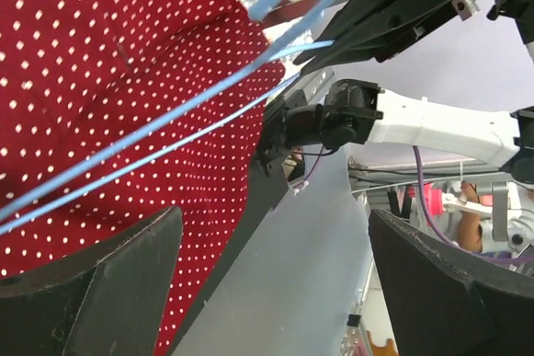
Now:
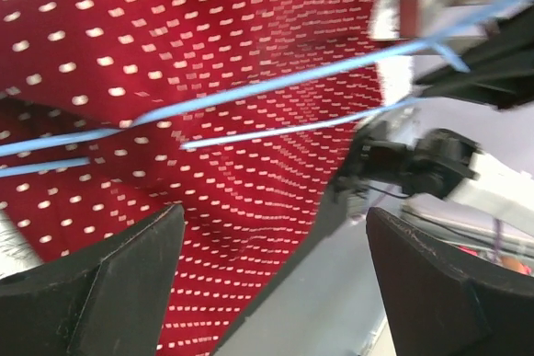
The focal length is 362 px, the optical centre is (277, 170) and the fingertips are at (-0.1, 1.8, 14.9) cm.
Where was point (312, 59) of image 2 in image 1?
[191, 49]
